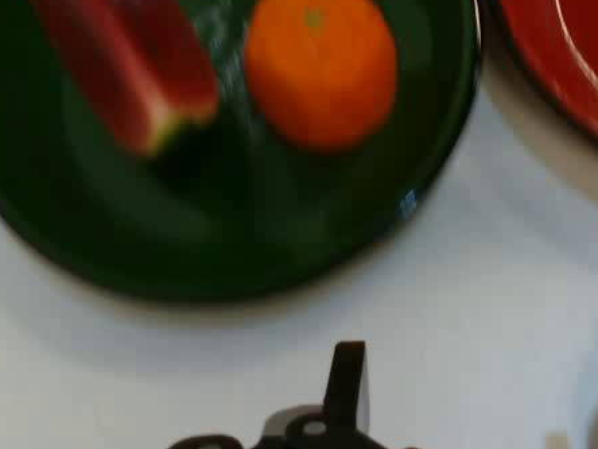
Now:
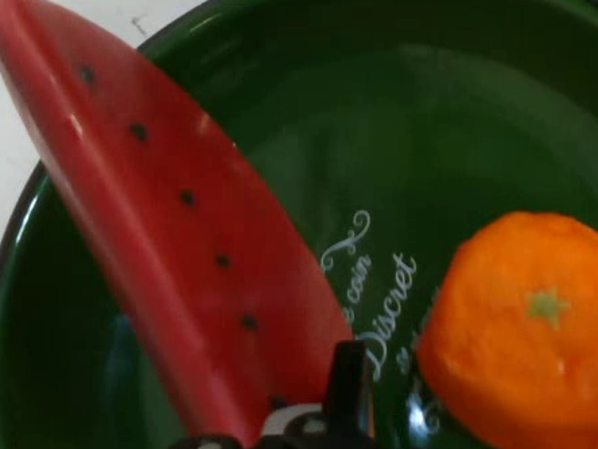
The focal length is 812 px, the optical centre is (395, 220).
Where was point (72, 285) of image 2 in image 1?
[22, 17]
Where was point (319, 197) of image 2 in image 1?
out of view
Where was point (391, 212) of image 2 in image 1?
out of view
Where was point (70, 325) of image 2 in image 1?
[19, 41]
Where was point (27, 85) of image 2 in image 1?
out of view
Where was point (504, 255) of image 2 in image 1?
out of view
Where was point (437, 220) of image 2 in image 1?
hidden
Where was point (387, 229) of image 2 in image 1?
[241, 6]
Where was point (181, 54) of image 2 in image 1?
out of view
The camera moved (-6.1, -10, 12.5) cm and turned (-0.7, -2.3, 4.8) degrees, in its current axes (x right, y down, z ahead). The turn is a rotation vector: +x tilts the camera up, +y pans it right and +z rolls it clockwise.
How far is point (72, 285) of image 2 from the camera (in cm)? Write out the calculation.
Same point in image 1: (22, 17)
Lens distortion: small
With the camera's turn undone = (22, 17) rotated by (0.7, 2.3, -4.8) degrees = (44, 40)
Parallax in y = 40 - 285 = -245 px
Pixels from centre = 40 - 220 = -180 px
Depth = (focal length · move down - pixels from centre · move ahead) / parallax = (812 · (-10) - (-180) · 12.5) / (-245) = (-8120 - (-2250)) / (-245) = -5870 / (-245) = 24.0 cm
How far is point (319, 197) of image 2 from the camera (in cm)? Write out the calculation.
Same point in image 1: out of view, so can't triangulate
Depth ≈ 25.8 cm
